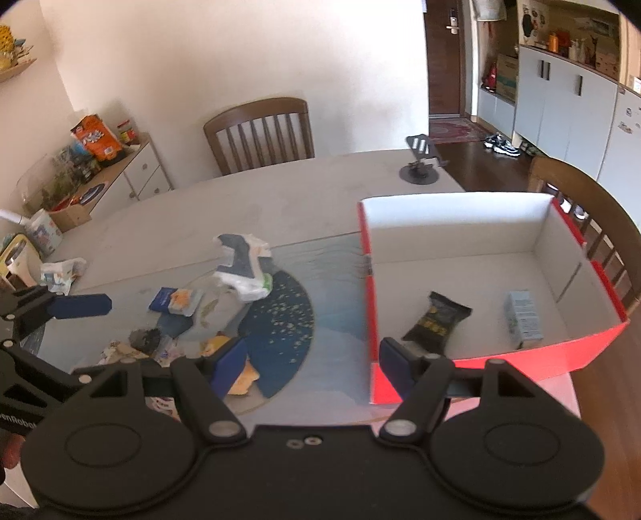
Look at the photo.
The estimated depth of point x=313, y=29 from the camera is 0.888 metres.
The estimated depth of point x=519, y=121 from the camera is 1.808 metres.
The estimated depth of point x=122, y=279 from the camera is 0.505 metres.
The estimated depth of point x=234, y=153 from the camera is 1.237 metres.
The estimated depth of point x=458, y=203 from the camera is 0.336 metres.
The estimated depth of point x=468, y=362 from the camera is 0.189 metres.
